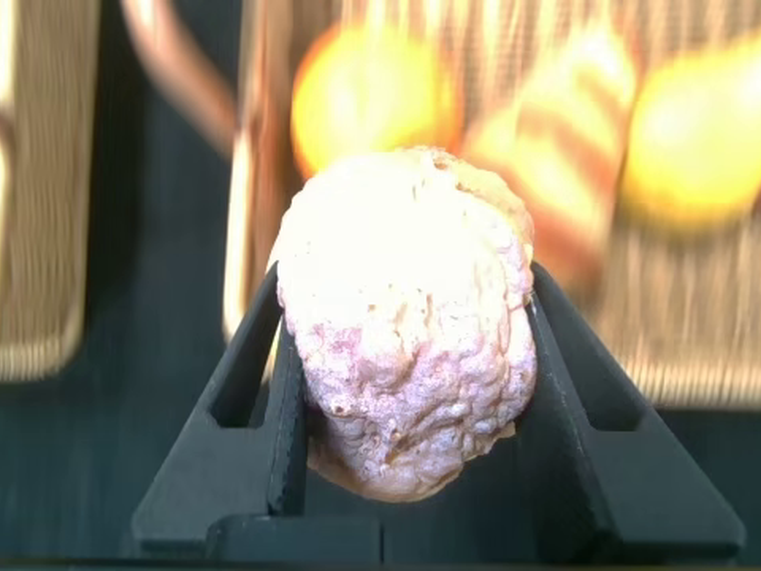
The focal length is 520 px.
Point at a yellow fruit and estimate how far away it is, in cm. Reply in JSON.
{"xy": [378, 92], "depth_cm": 18.9}
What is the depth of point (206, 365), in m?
0.259
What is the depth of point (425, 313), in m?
0.084
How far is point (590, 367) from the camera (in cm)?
9.1
